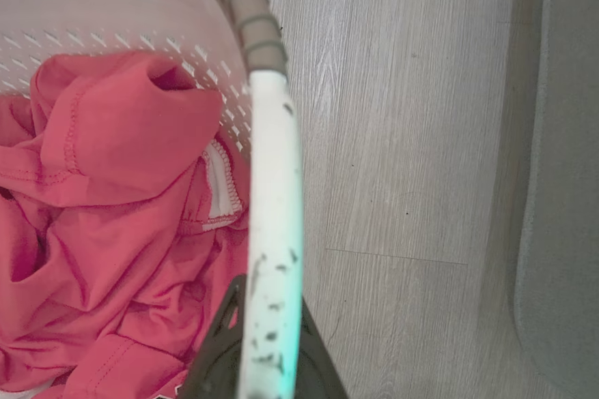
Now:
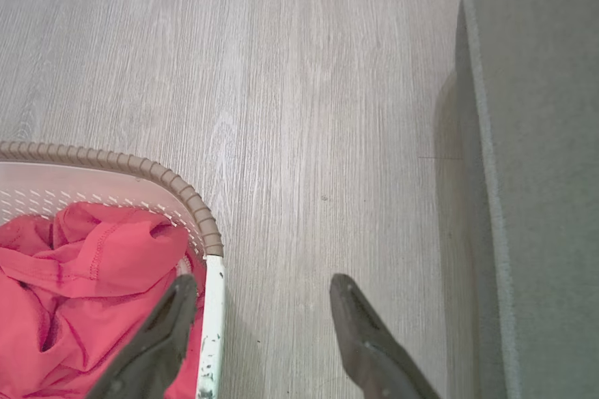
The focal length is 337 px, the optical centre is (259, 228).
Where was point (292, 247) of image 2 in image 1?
[384, 95]
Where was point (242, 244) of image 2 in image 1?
[344, 92]
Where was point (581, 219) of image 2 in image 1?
[595, 28]
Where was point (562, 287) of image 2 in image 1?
[577, 74]
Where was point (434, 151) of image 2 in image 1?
[512, 16]
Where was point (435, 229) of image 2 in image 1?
[502, 82]
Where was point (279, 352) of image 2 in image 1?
[368, 170]
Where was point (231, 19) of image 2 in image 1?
out of view
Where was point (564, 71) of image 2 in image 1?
out of view
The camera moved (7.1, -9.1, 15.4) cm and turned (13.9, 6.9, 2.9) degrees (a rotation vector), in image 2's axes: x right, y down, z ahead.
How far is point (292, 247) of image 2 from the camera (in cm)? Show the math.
Match in image 1: (384, 95)
Lens distortion: small
Corrected for the turn = (384, 95) rotated by (-13.9, -6.9, -2.9) degrees = (329, 181)
Disparity in y = 181 - 247 = -66 px
Pixels from centre = 181 - 228 = -47 px
Depth = (focal length · move down - pixels from centre · move ahead) / disparity = (337 · (-9.1) - (-47) · 15.4) / (-66) = (-3066.7 - (-723.8)) / (-66) = -2342.9 / (-66) = 35.5 cm
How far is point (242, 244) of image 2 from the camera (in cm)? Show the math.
Match in image 1: (344, 92)
Lens distortion: small
Corrected for the turn = (344, 92) rotated by (-13.9, -6.9, -2.9) degrees = (293, 179)
Disparity in y = 179 - 244 = -65 px
Pixels from centre = 179 - 228 = -49 px
Depth = (focal length · move down - pixels from centre · move ahead) / disparity = (337 · (-9.1) - (-49) · 15.4) / (-65) = (-3066.7 - (-754.6)) / (-65) = -2312.1 / (-65) = 35.6 cm
